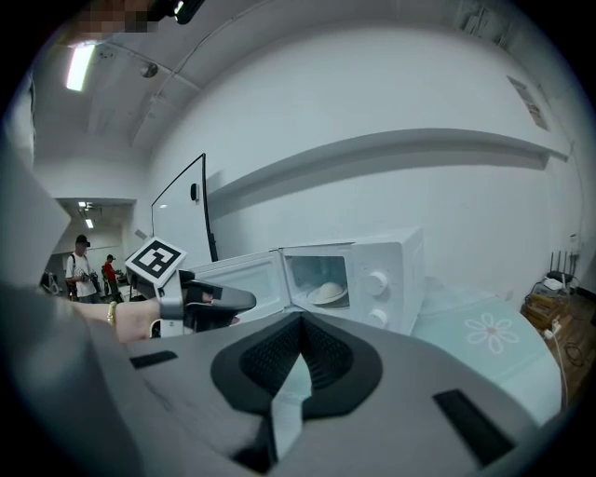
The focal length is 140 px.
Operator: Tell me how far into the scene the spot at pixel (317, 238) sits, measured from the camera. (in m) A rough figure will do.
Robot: 0.88 meters.
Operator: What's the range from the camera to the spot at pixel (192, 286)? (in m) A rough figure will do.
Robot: 0.16 meters.
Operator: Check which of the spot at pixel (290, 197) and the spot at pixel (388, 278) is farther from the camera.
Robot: The spot at pixel (290, 197).
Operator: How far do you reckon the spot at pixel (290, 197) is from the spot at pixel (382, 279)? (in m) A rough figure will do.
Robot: 0.81 meters.
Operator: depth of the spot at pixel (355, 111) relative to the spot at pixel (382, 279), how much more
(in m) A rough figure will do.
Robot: 0.37 meters.
